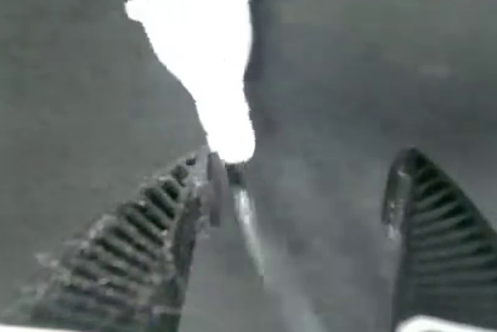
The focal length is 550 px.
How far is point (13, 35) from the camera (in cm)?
13.1
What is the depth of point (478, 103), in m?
0.13
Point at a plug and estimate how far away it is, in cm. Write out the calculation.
Pixel: (192, 12)
Edges: (160, 61), (248, 7)
Apparent size = √((248 − 160)² + (61 − 7)²) = 103 px
Real size ≈ 2.3 cm
Depth = focal length × real size ÷ apparent size = 550 × 2.3 ÷ 103 = 12.3 cm
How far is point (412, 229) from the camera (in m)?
0.10
